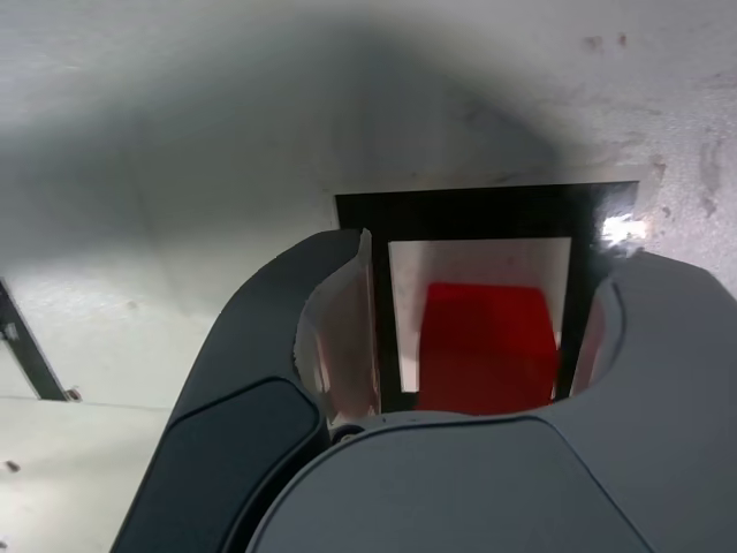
Tell me the distance from the viewpoint to pixel (207, 212). Answer in cm.
17.2 centimeters.
Depth check: which is nearer the camera, pixel (502, 85) or pixel (517, 258)?
Pixel (502, 85).
Could you estimate how far pixel (209, 46) is from the camera? Answer in cm.
14.3 centimeters.
Assess if pixel (247, 235) is at a larger distance from the camera than pixel (293, 108).
Yep.
what's the real distance pixel (517, 258) to pixel (502, 85)
Answer in cm.
5.7 centimeters.
Tell me the distance from the viewpoint to pixel (670, 89). Answer in cm.
12.4 centimeters.
